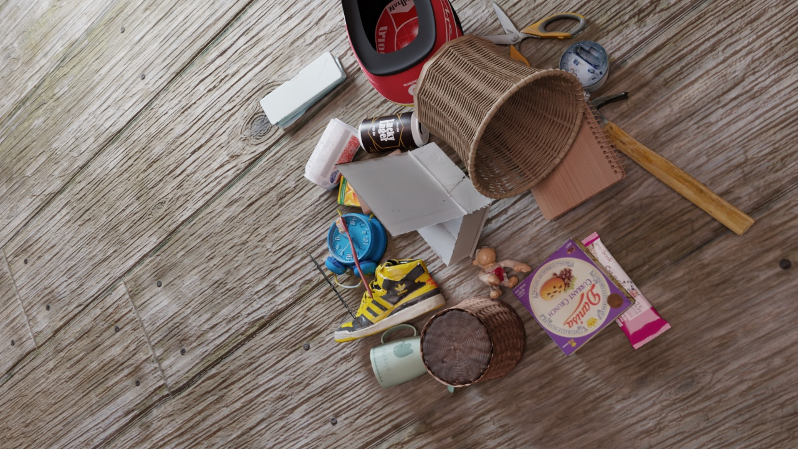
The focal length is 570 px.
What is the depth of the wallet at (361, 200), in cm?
112.2
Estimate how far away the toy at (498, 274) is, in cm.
103.7
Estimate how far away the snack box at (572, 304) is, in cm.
97.7
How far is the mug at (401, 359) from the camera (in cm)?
108.9
